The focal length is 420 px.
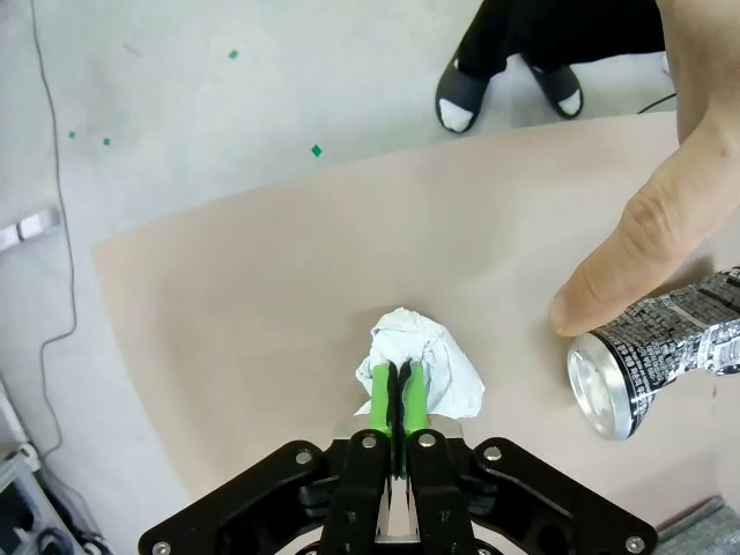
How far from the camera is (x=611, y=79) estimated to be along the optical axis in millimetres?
963

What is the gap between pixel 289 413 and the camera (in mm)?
181

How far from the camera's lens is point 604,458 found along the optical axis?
0.649 feet

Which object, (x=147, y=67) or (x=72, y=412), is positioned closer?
(x=147, y=67)

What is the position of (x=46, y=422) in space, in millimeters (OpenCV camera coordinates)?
(-1166, 495, 1110)

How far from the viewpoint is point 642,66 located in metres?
0.95

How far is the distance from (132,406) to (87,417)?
0.21 meters

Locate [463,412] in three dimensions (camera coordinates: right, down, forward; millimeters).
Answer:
(37, 54, 167)

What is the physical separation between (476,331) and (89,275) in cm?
121.1

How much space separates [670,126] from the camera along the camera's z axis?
0.16 meters

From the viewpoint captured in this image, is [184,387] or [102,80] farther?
[102,80]

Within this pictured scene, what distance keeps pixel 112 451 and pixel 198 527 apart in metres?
1.45

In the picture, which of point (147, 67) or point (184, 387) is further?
point (147, 67)

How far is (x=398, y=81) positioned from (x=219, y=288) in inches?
36.97

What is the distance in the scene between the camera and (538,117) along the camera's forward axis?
0.97 m

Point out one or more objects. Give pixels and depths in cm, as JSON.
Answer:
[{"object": "crushed dark blue can", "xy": [659, 360], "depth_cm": 13.7}, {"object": "white paper wad", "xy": [445, 369], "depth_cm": 16.3}]

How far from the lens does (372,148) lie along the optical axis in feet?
3.24

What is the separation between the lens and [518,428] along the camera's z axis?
189mm
